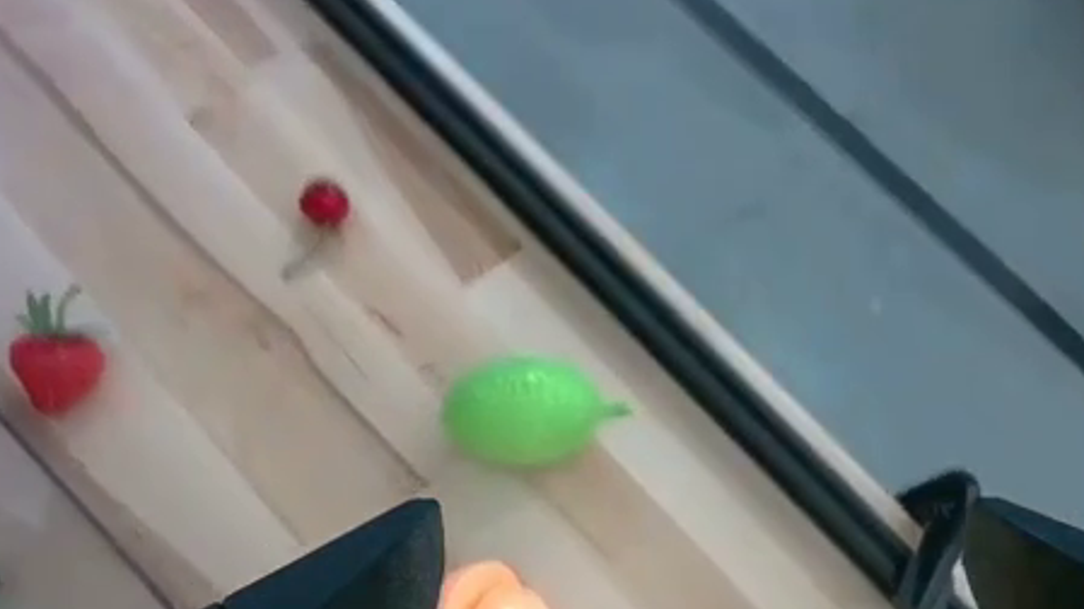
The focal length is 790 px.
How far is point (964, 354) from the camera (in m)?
1.56
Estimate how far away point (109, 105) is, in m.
0.39
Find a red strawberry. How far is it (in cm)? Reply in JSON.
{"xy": [54, 354], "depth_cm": 31.7}
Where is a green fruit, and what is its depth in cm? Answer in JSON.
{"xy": [525, 409], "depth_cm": 33.9}
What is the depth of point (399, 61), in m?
0.43
